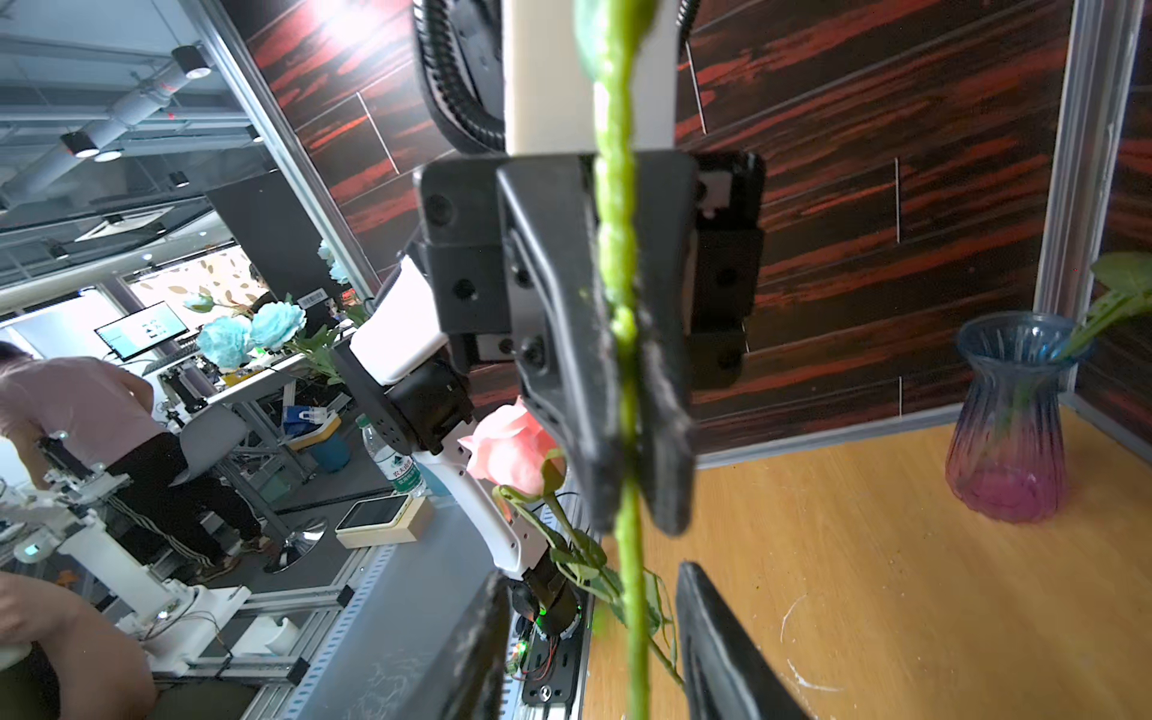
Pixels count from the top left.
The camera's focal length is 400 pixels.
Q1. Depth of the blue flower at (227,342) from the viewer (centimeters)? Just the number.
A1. 63.3

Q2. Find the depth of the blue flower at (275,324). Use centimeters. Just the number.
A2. 66.1

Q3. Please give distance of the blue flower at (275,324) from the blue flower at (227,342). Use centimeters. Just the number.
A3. 6.7

